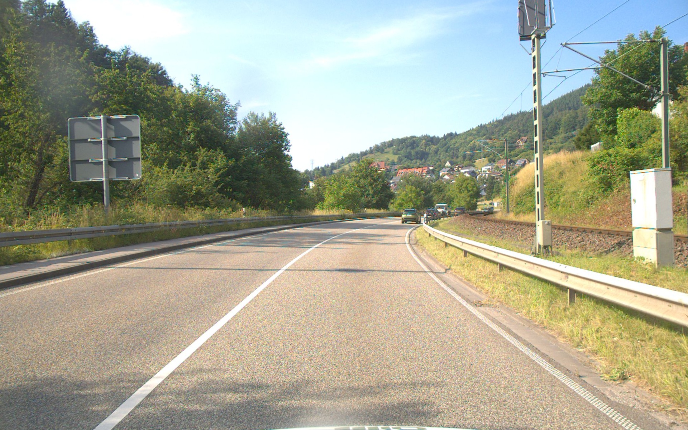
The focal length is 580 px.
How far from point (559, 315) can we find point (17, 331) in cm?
689

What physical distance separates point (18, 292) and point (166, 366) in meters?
5.76

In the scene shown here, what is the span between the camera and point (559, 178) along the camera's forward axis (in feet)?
179

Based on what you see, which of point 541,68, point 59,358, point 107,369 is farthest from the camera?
point 541,68

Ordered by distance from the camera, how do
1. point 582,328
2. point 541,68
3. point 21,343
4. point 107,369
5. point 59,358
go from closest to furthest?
point 107,369 → point 59,358 → point 21,343 → point 582,328 → point 541,68

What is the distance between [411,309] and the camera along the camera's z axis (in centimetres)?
935

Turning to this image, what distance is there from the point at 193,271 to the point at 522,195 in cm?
5286

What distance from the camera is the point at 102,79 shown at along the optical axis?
2915 cm

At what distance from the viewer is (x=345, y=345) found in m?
6.67

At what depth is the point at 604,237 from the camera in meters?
16.3

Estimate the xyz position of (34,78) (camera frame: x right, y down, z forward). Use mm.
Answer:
(-13781, -5542, 25303)

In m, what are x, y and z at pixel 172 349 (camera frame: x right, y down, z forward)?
(-1.93, 1.43, 6.33)

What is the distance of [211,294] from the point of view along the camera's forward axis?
10320 millimetres

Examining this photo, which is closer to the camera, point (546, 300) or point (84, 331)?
point (84, 331)

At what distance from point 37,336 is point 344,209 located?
2637 inches

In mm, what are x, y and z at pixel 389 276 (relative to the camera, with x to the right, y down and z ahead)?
(957, 1472, 13871)

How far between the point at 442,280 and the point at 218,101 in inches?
1485

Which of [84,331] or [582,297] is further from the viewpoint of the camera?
[582,297]

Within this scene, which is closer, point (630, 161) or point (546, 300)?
point (546, 300)

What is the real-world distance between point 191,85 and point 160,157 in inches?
242

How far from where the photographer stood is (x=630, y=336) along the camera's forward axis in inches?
252

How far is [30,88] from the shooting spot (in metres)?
26.5

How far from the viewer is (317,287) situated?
11.5m
